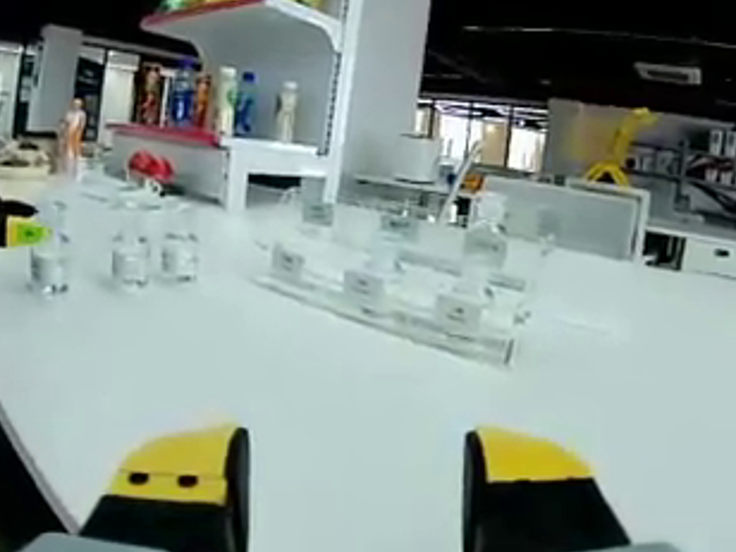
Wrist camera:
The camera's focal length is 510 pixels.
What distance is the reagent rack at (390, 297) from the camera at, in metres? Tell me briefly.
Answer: In camera coordinates, the reagent rack at (390, 297) has a depth of 0.534m.
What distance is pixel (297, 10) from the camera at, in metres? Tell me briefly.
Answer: In camera coordinates, pixel (297, 10) has a depth of 1.140m.
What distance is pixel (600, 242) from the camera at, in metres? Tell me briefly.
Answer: In camera coordinates, pixel (600, 242) has a depth of 1.202m.
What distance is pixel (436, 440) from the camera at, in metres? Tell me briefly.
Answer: In camera coordinates, pixel (436, 440) has a depth of 0.333m.
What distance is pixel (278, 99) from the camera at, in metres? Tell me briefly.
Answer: In camera coordinates, pixel (278, 99) has a depth of 1.333m.
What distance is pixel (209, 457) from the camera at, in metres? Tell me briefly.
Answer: In camera coordinates, pixel (209, 457) has a depth of 0.097m.
